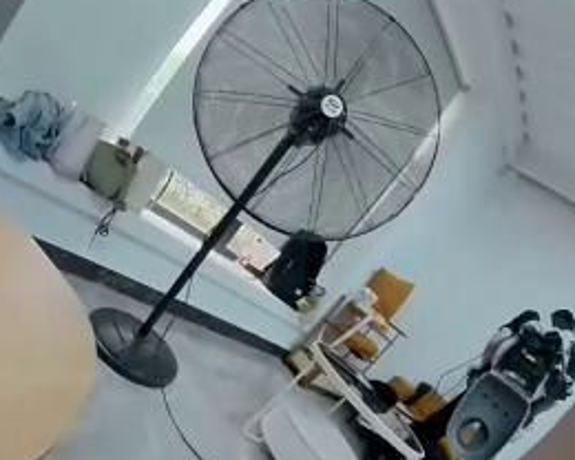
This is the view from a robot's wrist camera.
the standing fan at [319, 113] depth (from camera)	1076 mm
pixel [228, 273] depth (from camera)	1818 mm
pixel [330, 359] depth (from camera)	1245 mm
